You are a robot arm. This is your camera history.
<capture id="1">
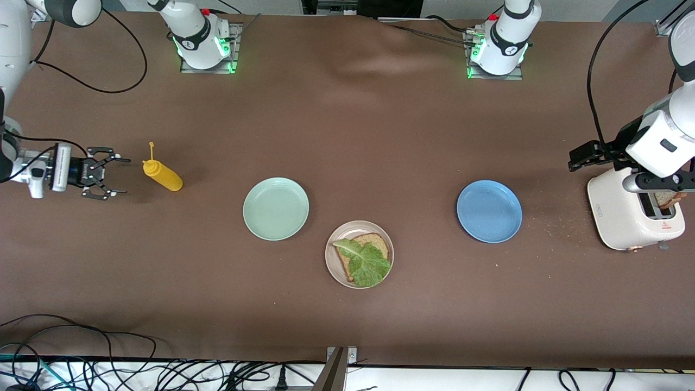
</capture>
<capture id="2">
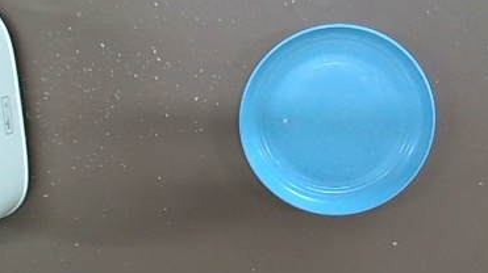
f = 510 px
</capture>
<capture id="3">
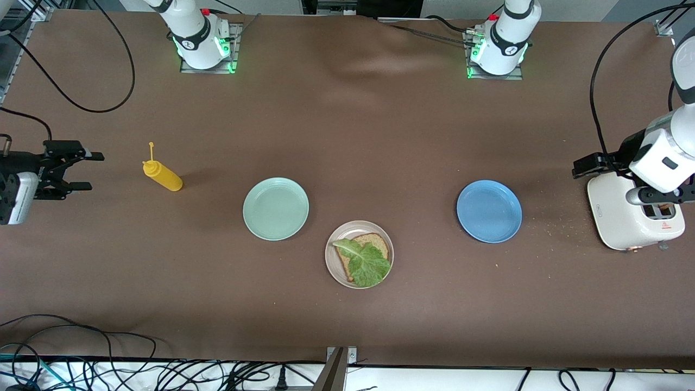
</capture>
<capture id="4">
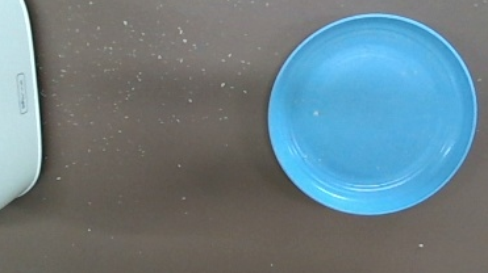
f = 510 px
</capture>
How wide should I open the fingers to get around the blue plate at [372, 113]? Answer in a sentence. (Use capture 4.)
Edge to edge, the blue plate at [372, 113] spans 19.7 centimetres.
